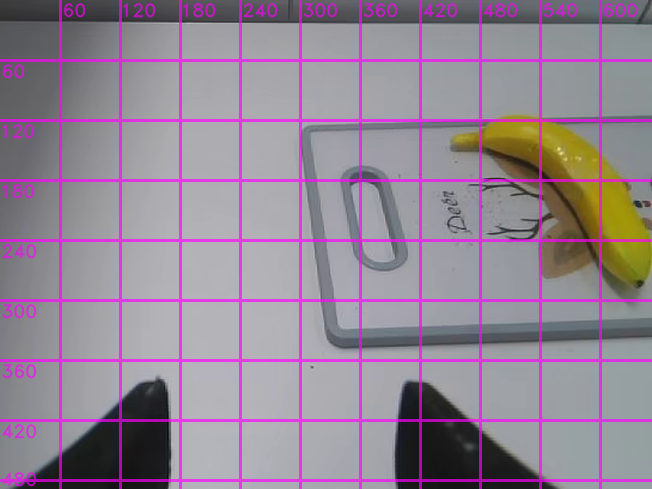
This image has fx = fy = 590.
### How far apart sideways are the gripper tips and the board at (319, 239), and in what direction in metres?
right by 0.031

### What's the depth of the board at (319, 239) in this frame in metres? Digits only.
0.443

